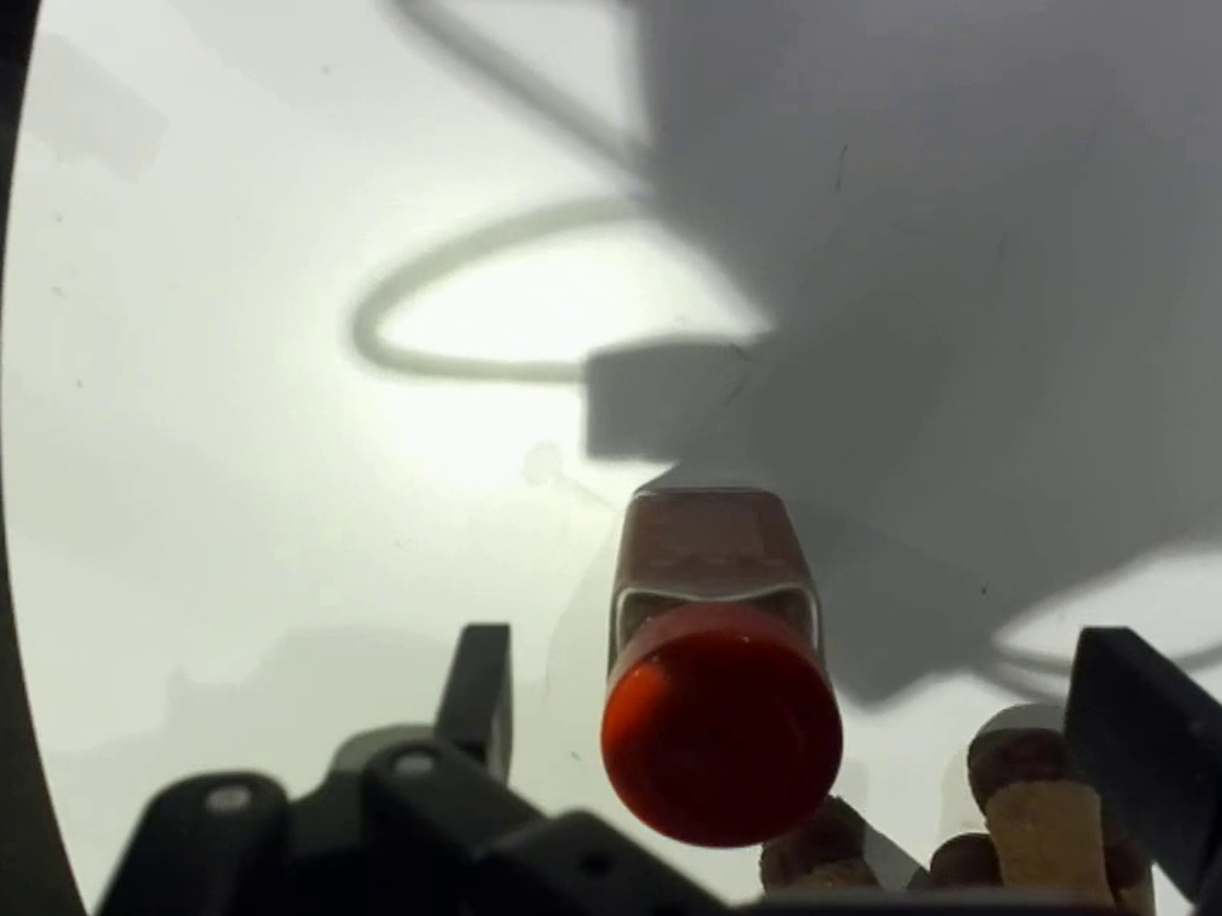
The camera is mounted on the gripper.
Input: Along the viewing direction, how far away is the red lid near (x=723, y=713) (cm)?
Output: Approx. 18.5 centimeters
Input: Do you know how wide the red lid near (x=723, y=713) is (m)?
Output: Approx. 0.042 meters
